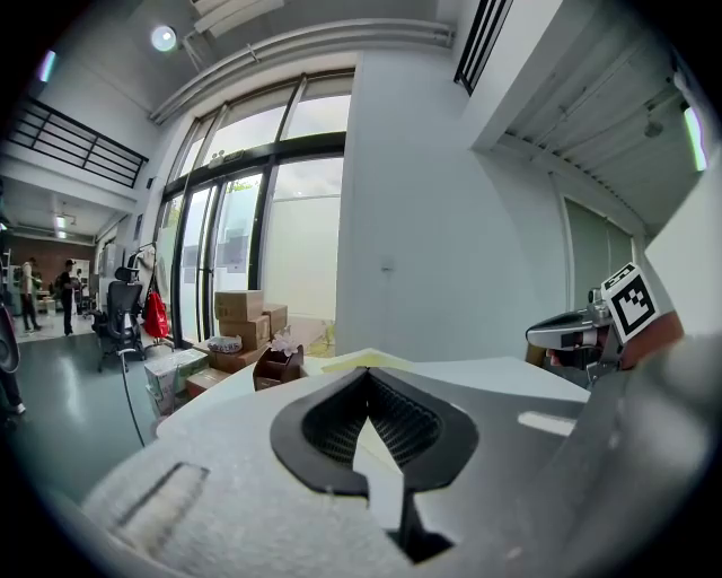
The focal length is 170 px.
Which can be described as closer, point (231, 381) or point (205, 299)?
point (231, 381)

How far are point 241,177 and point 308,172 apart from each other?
92.8 cm

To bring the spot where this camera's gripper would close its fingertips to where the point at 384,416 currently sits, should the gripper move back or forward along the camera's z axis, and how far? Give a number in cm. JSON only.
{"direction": "back", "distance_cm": 2.2}

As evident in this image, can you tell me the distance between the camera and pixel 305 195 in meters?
1.592

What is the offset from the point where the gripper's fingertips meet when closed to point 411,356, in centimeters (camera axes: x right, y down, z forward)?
(36.1, 46.9, 108.5)

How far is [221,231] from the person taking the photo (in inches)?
65.38

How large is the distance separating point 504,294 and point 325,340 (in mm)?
1618

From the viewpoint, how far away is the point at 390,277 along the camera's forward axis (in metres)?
1.210

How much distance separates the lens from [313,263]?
5.129 ft

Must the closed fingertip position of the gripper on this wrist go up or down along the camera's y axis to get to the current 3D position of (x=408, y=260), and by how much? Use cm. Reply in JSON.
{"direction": "up", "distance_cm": 24.6}

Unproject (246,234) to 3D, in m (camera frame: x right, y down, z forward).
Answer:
(-1.270, -0.578, 1.618)

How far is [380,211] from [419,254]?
432 mm

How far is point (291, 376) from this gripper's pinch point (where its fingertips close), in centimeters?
43.8

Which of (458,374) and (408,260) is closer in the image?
(458,374)

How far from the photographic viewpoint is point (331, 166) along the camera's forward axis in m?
1.574

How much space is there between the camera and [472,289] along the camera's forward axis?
1159 millimetres

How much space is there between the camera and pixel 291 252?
1.587 meters

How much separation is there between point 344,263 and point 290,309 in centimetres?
79.4

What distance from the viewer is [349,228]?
3.983 ft

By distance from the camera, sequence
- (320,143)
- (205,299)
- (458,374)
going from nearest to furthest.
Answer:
(458,374) → (320,143) → (205,299)

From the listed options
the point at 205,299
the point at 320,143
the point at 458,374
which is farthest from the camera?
the point at 205,299

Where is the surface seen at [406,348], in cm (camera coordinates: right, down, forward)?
(33.2, 45.9, 119.8)

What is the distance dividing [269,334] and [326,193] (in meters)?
1.395

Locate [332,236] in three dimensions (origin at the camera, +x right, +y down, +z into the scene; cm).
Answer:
(-27.9, -47.2, 154.7)

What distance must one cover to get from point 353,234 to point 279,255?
0.860 m

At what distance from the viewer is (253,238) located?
1562mm

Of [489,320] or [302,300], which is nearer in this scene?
[489,320]
